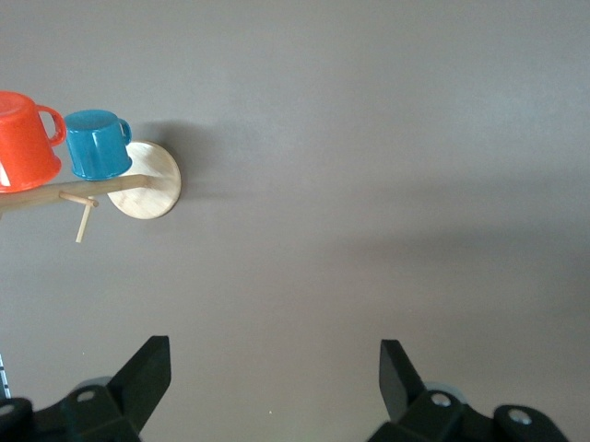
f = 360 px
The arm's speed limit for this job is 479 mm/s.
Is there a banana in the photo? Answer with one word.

No

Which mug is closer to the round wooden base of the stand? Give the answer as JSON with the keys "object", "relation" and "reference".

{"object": "blue mug", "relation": "next to", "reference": "round wooden base"}

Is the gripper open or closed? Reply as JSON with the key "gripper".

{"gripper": "open"}

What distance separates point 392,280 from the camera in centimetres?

60.5 cm

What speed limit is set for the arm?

The arm's speed limit is 479 mm/s.

